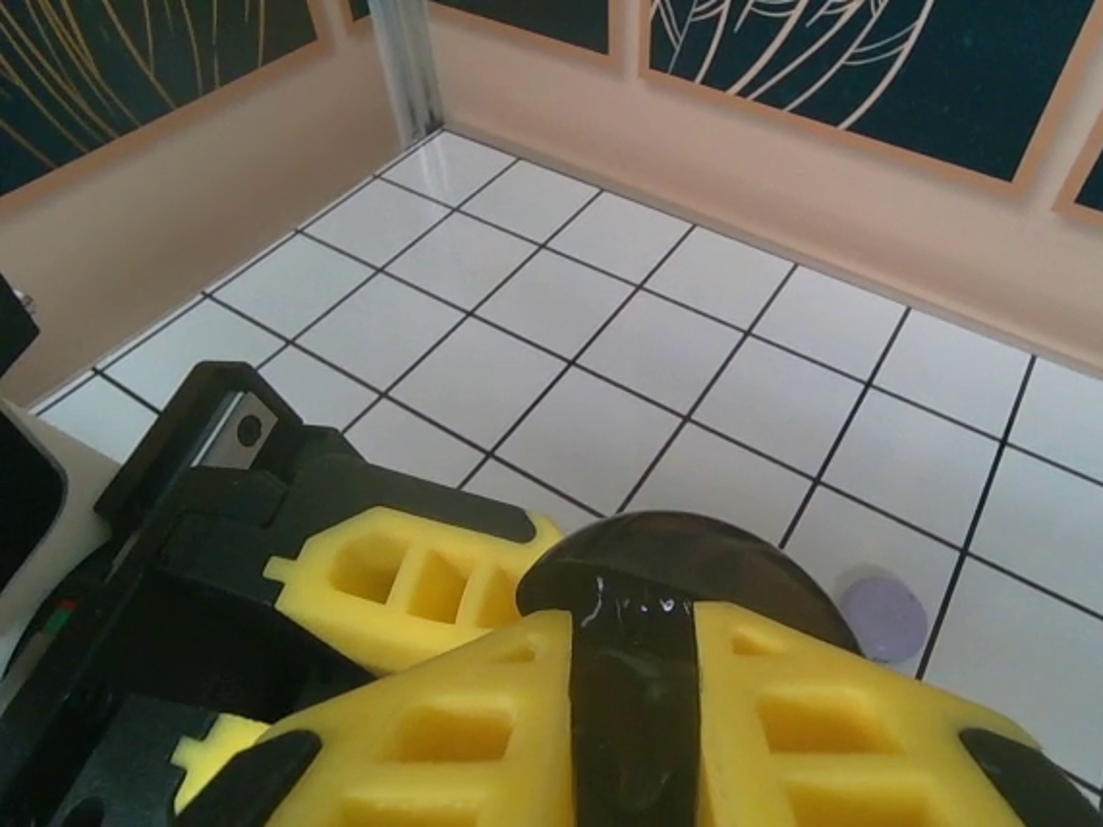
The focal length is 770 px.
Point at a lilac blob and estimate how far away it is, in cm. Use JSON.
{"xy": [887, 617], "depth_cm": 44.0}
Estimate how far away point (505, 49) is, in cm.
73.7
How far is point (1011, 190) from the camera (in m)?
0.553
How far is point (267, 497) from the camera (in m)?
0.120
